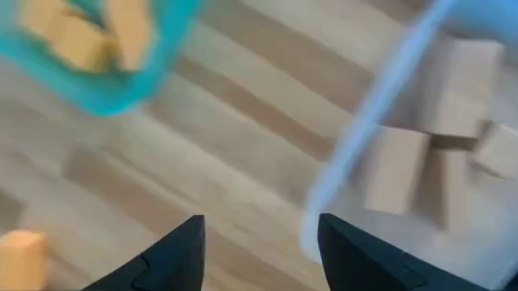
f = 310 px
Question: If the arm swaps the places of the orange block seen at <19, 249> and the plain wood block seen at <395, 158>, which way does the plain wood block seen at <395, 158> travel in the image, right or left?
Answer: left

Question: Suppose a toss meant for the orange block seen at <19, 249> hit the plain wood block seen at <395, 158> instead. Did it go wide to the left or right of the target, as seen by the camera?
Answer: right

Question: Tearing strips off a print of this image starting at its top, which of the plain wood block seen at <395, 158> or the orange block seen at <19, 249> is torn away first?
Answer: the plain wood block

